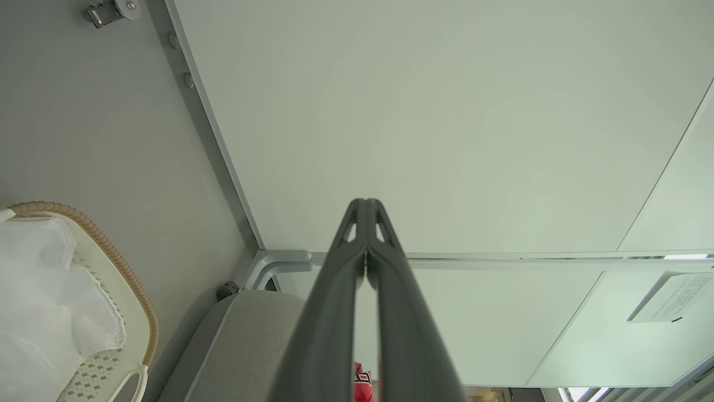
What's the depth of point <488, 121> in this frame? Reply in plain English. Point <488, 121> appears at a camera distance of 616 millimeters.
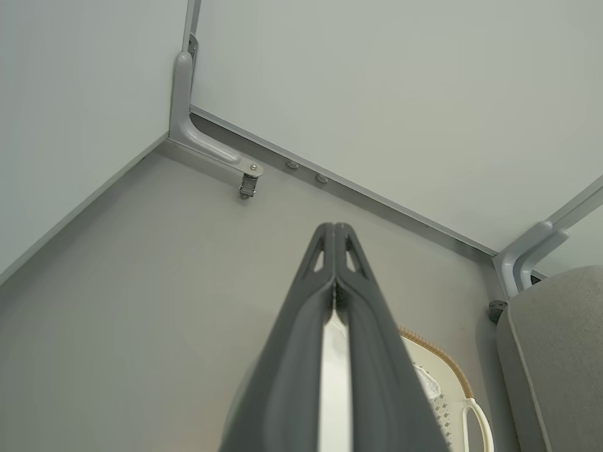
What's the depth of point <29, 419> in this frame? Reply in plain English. Point <29, 419> appears at a camera distance of 380 millimeters.
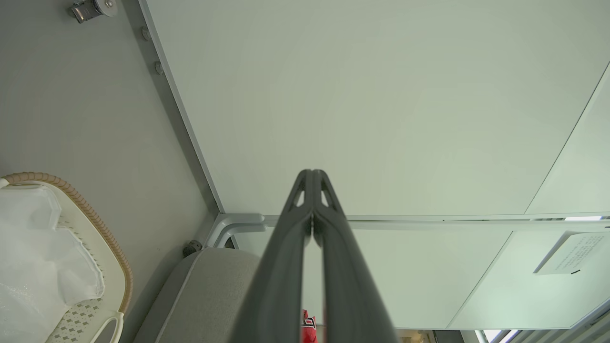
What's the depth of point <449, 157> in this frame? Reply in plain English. Point <449, 157> appears at a camera distance of 700 millimeters.
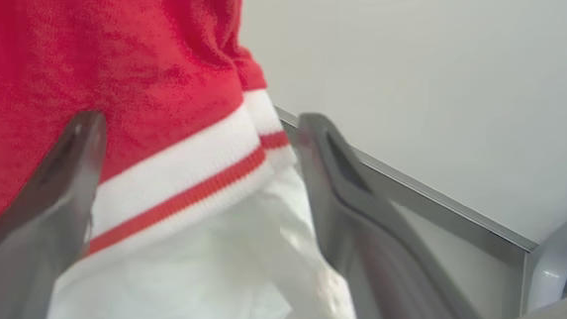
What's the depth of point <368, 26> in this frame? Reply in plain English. Point <368, 26> appears at a camera distance of 632 millimeters.
